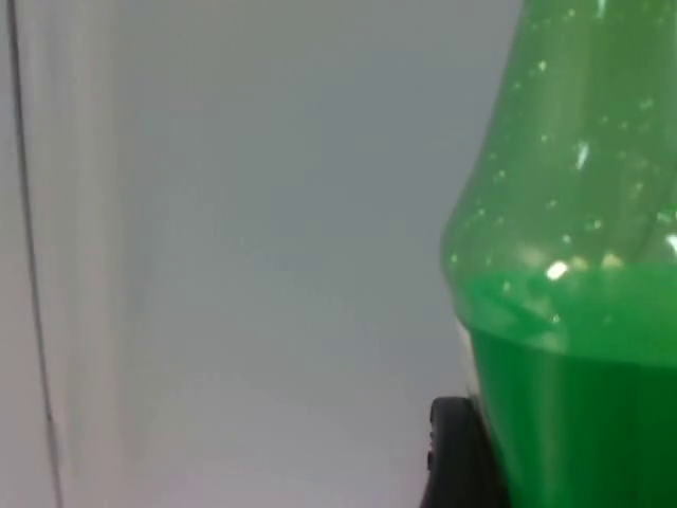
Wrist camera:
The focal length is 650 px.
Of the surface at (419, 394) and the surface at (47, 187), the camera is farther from the surface at (419, 394).
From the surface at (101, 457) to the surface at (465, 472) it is 46.0 cm.
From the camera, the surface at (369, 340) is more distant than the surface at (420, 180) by 6.2 cm.
